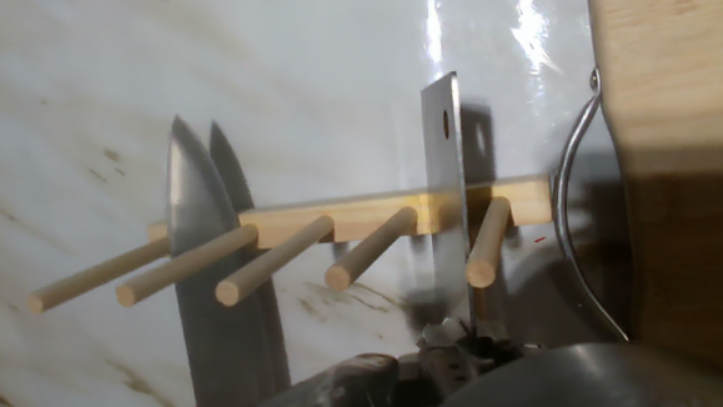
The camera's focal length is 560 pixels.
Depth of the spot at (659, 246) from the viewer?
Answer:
About 23.5 cm from the camera.
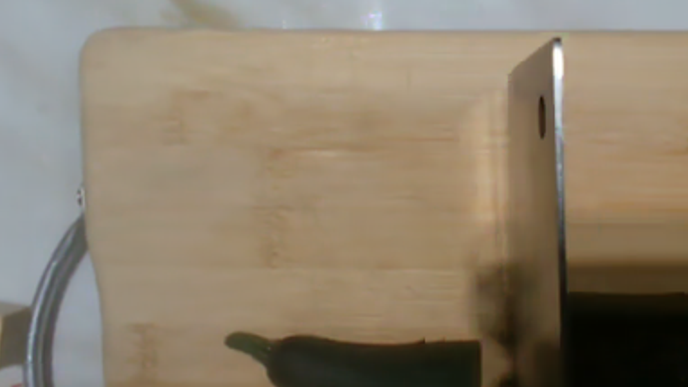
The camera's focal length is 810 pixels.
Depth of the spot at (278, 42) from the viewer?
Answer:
About 27.0 cm from the camera.
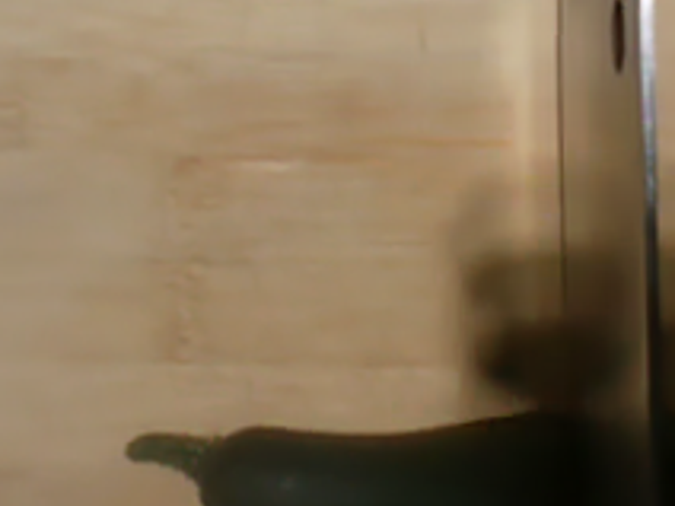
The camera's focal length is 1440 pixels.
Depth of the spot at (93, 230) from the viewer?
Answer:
About 27.3 cm from the camera.
